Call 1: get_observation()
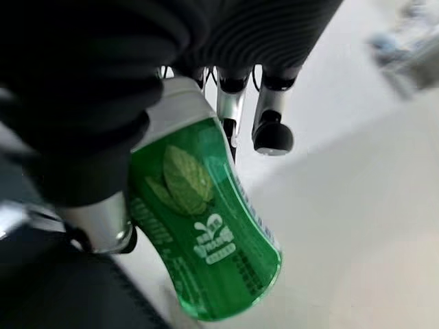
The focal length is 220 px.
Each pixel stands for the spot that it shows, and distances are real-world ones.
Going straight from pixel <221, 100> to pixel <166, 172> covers 8.4cm.
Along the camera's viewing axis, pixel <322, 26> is 7.4cm out.
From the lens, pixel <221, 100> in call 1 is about 15.1cm away.
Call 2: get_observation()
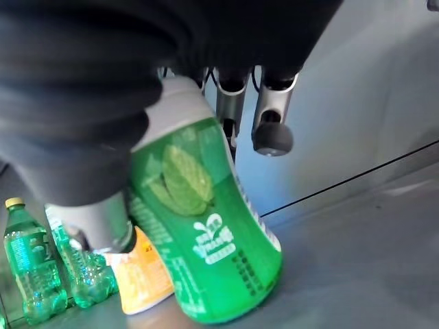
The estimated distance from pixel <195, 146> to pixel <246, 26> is 3.9cm.
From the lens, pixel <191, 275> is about 8.8cm away.
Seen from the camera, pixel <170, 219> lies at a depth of 8.2cm.
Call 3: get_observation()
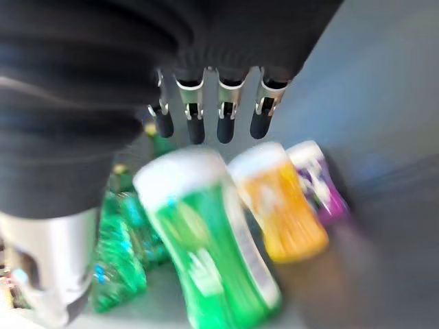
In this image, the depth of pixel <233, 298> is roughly 14.4cm.
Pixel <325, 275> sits 16.6cm from the camera.
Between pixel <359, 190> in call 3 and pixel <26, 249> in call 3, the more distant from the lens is pixel <359, 190> in call 3.
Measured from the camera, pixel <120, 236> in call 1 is 8.3cm away.
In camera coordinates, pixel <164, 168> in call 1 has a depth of 8.9cm.
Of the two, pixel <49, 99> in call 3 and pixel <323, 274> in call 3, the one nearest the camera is pixel <49, 99> in call 3.
